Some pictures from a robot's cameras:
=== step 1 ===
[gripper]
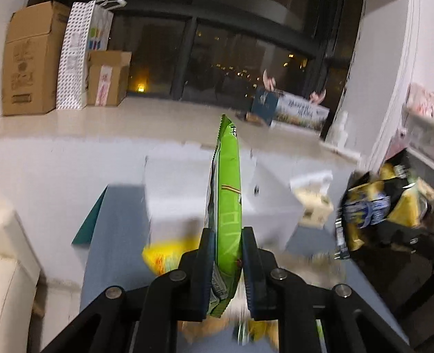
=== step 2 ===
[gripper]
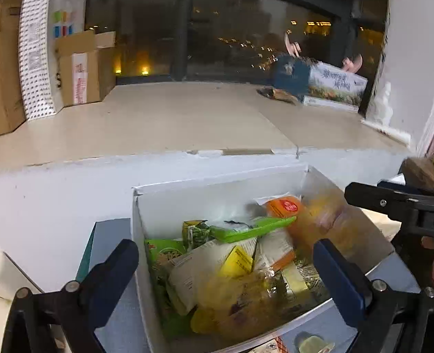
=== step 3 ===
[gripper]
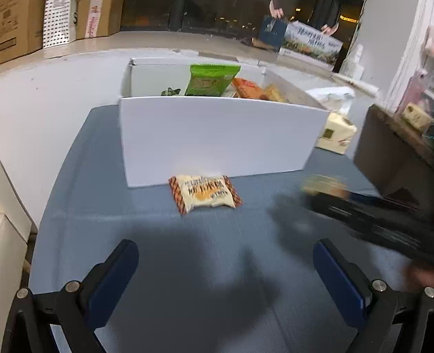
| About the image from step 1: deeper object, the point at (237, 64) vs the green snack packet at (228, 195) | the point at (237, 64) |
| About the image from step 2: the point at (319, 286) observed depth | 20 cm |
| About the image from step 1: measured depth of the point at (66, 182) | 47 cm |
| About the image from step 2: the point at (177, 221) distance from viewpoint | 30 cm |
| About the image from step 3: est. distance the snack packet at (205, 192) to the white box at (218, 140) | 6 cm |
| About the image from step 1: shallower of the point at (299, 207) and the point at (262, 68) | the point at (299, 207) |
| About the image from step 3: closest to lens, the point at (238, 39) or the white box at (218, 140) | the white box at (218, 140) |
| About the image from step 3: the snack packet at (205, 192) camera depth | 25 cm |
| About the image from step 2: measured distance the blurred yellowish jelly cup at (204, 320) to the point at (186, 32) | 81 cm |
